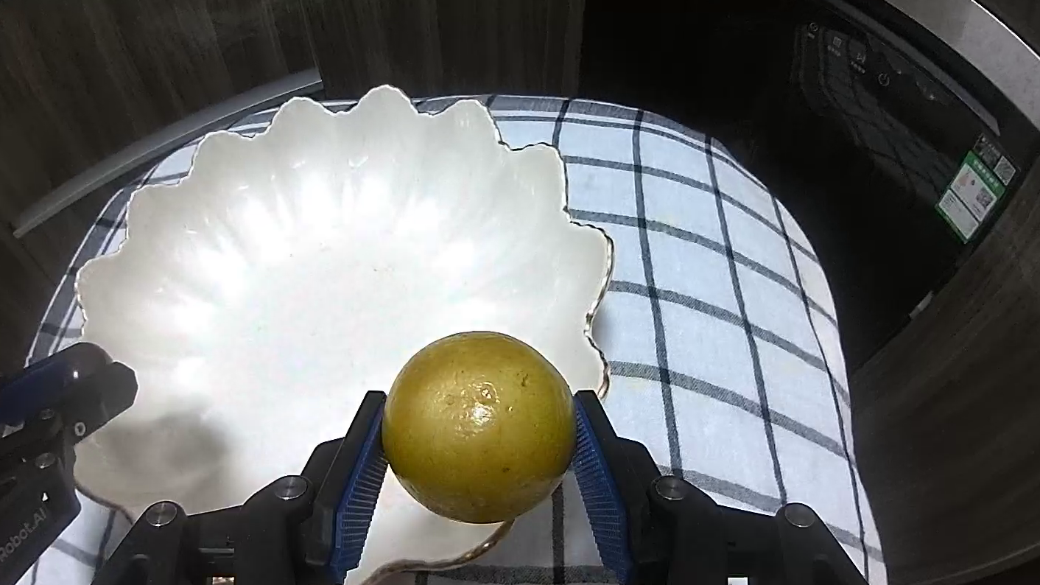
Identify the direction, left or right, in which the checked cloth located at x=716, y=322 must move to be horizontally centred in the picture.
left
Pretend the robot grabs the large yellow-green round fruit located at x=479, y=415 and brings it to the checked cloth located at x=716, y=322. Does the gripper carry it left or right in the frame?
right
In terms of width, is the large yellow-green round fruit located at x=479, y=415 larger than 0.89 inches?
yep
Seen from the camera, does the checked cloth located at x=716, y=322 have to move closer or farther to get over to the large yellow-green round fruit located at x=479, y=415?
closer
